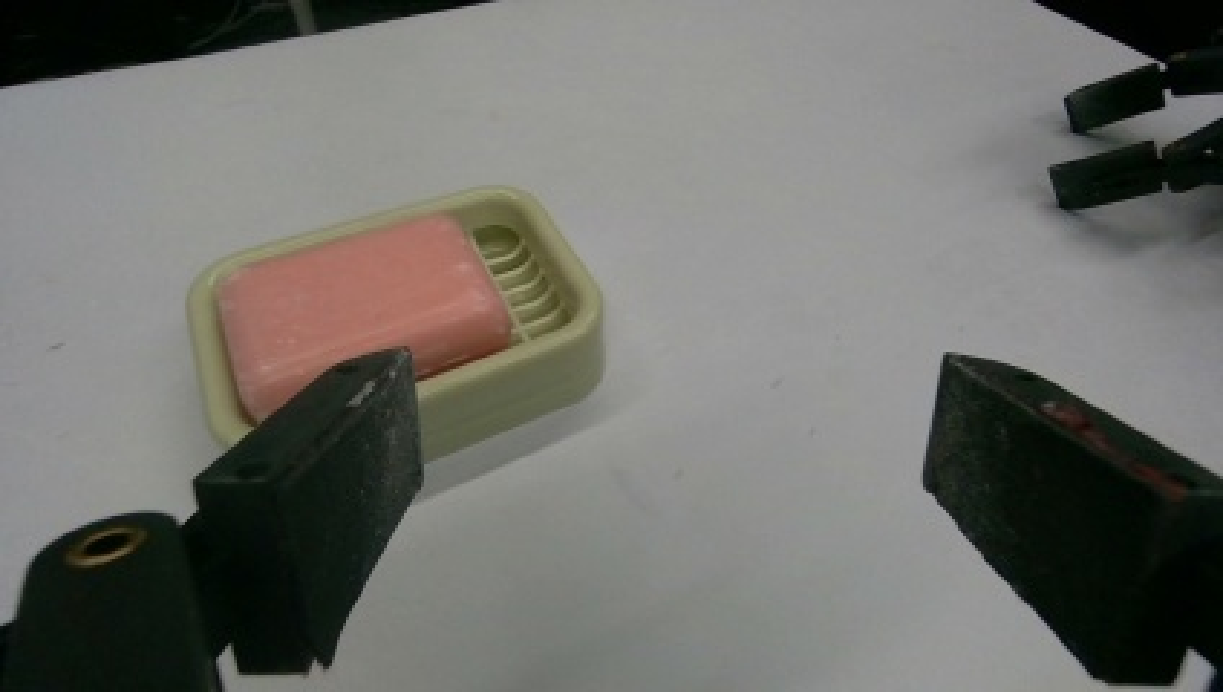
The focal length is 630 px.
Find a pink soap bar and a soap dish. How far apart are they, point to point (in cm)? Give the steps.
Pink soap bar: at (385, 289), depth ≈ 18.7 cm
Soap dish: at (537, 376), depth ≈ 20.0 cm
Gap in the image plane ≈ 5.2 cm
Depth gap = 20.0 - 18.7 = 1.3 cm
Total distance = √(gap in the image plane² + depth gap²) = √(5.2² + 1.3²) = 5.4 cm
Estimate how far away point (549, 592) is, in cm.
18.0
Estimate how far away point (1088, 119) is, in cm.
34.8
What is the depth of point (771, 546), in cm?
19.3
